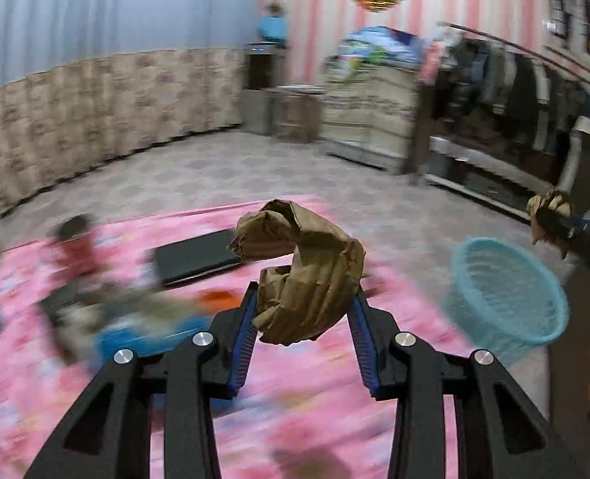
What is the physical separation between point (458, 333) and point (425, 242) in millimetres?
1109

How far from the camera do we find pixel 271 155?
2169mm

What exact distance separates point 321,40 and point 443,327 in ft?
9.256

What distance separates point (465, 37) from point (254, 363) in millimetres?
2233

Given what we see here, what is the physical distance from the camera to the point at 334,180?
185.7cm

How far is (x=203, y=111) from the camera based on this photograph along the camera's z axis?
2492 mm

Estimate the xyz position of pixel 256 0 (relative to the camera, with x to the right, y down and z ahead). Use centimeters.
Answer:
(-47.5, -271.3, 216.5)

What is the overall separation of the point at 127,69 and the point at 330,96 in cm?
178.2

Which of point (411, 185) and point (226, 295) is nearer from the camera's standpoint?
point (226, 295)

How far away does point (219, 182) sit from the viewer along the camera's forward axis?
66.30 inches

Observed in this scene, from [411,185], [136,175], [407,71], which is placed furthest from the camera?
[411,185]

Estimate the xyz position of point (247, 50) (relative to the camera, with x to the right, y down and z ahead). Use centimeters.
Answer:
(-53.2, -200.6, 234.7)

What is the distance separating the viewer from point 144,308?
0.206 m

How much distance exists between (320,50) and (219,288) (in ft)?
9.026

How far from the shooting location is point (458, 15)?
137.3 centimetres

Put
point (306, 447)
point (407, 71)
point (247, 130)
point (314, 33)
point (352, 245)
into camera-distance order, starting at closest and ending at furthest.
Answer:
point (352, 245)
point (306, 447)
point (407, 71)
point (314, 33)
point (247, 130)

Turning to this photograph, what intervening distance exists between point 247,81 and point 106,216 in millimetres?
2104

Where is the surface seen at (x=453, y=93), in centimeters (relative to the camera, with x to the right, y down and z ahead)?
(108.9, -98.7, 142.6)

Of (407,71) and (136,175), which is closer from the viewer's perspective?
(407,71)

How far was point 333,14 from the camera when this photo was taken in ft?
6.418

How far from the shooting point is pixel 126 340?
16.9cm

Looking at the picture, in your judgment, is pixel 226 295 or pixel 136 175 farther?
pixel 136 175

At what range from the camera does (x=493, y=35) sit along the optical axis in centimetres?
128.8
